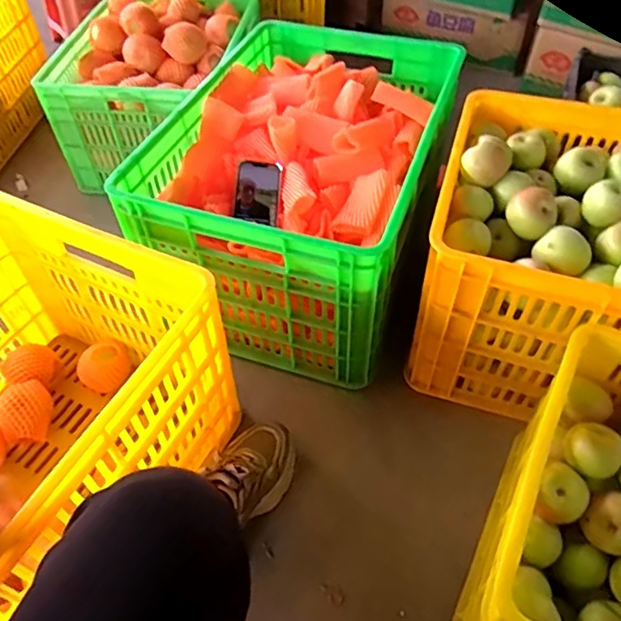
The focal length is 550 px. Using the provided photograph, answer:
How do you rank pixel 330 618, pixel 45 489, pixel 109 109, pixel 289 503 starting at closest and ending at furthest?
pixel 45 489
pixel 330 618
pixel 289 503
pixel 109 109

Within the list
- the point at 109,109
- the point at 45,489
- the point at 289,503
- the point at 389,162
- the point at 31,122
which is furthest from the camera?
the point at 31,122

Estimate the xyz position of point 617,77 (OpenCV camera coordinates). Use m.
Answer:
(0.608, -0.462, 1.082)

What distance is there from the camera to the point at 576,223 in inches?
29.91

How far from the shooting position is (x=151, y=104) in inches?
42.24

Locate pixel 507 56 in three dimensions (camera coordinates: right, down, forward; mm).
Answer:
(532, -685, 1471)

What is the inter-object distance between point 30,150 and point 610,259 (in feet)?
4.333

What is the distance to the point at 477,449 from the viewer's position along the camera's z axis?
84.4 cm

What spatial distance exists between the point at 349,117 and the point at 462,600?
751 millimetres

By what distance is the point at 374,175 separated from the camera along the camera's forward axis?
33.24 inches

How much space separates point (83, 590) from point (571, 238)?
0.653m

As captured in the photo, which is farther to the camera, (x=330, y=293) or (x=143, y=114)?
(x=143, y=114)

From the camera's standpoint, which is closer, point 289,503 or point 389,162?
point 289,503

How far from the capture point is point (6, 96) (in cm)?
130.8

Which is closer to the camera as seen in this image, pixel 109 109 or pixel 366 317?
pixel 366 317

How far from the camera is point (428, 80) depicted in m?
1.048

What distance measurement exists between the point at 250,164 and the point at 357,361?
0.365m

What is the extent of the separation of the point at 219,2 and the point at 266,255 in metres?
0.918

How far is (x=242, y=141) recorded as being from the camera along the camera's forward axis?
0.925 meters

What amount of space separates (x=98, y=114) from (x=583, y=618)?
115.5cm

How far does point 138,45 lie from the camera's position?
1.150 meters

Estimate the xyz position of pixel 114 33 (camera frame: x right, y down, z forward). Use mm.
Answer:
(-430, -608, 1199)

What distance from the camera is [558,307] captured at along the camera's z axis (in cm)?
69.4
